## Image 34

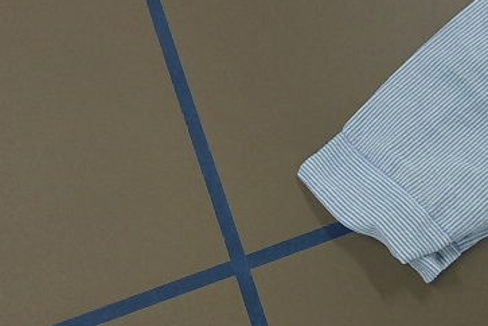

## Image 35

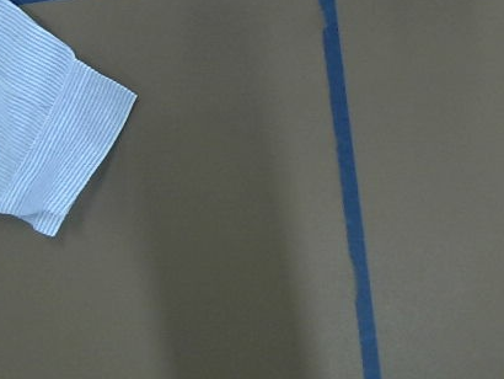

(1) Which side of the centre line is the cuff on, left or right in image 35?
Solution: Left
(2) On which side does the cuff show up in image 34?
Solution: Right
